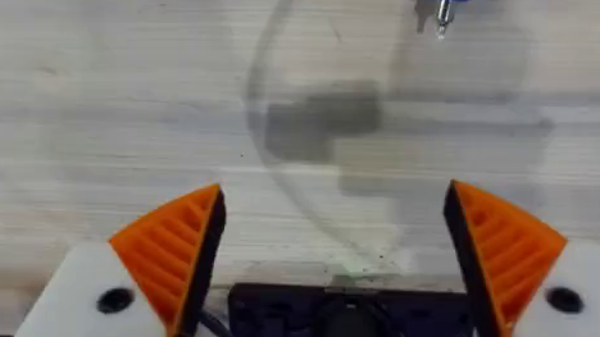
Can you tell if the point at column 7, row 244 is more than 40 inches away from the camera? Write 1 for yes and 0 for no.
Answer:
0
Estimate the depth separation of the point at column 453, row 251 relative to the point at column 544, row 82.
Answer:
2.0 inches
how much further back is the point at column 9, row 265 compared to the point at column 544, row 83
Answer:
4.0 inches
